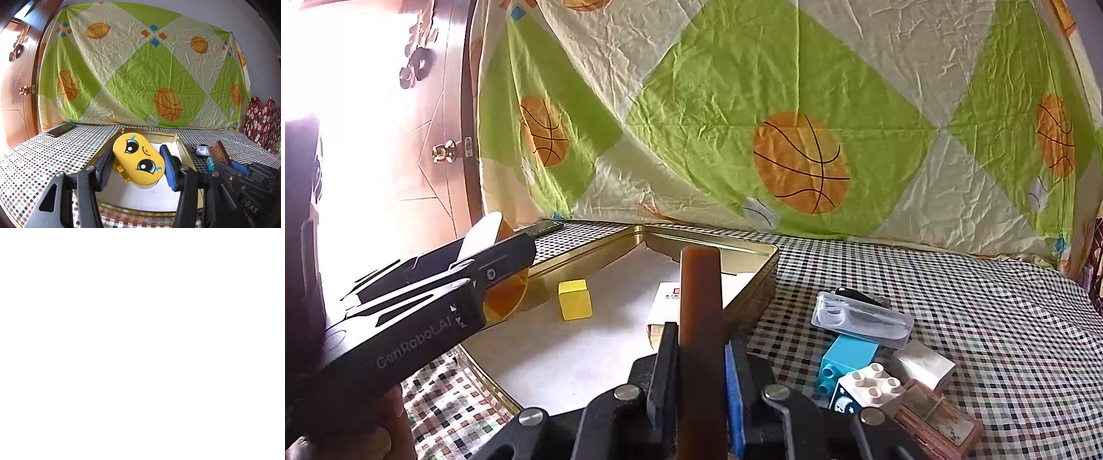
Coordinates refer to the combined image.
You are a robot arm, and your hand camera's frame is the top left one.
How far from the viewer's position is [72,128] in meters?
0.443

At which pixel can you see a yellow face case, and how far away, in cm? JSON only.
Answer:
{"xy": [139, 158], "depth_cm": 9.6}

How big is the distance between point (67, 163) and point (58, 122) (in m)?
0.421

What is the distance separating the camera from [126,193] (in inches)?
6.08

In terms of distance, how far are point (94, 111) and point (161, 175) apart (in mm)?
482

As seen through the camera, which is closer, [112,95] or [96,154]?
[96,154]

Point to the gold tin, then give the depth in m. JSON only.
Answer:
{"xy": [184, 150], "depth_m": 0.243}

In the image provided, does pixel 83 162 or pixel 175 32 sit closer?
pixel 83 162

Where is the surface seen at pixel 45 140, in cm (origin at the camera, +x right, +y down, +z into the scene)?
(-34.9, 7.6, 29.4)

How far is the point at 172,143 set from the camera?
1.127 feet

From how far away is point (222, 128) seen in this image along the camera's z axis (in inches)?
21.28

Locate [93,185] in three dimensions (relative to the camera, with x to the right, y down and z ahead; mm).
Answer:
(-33, 49, 64)

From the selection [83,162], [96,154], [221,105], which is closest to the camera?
[96,154]

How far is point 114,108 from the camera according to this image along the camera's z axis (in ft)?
1.666

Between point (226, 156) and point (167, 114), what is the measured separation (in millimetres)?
403

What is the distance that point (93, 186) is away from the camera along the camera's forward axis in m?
0.063

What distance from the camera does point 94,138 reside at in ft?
1.242

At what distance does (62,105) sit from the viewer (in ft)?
1.517

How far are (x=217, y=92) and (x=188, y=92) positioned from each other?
21.9 centimetres
